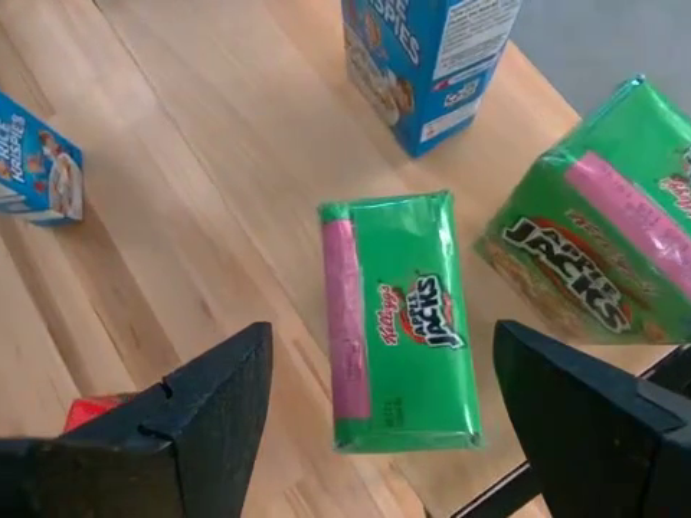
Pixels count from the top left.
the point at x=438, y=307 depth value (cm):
12.6
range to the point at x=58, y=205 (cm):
39.9
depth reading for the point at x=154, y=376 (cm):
39.7
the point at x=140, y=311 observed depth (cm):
41.0
